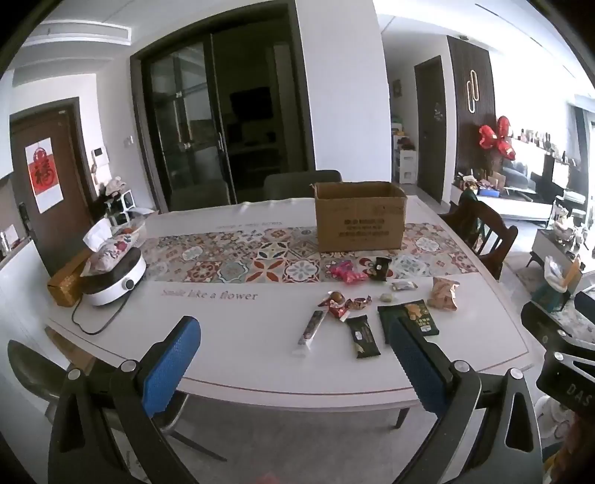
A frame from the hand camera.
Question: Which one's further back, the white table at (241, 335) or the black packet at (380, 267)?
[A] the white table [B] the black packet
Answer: B

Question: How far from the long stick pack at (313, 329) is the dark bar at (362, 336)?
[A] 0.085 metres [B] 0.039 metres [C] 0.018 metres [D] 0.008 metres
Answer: A

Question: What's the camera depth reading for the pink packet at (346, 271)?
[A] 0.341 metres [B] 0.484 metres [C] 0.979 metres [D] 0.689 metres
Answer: B

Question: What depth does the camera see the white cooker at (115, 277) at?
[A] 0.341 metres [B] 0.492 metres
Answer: B

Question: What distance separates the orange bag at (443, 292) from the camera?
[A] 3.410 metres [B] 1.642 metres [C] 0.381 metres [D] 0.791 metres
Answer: C

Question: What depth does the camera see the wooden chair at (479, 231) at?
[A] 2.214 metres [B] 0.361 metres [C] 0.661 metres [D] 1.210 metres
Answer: C

